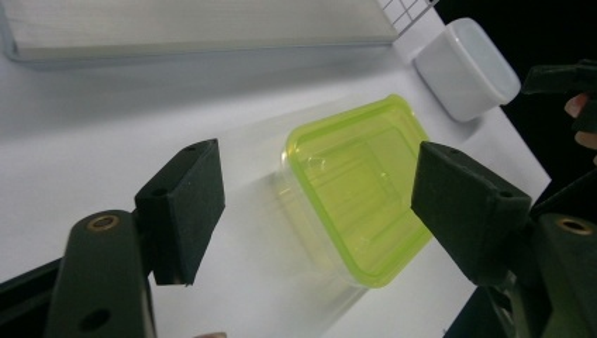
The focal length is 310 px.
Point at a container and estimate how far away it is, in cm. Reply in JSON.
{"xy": [351, 152], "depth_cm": 28.2}
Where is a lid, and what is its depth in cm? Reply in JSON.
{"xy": [469, 40], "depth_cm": 38.3}
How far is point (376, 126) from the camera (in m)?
0.273
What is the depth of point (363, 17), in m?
0.373
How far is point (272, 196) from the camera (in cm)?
22.3
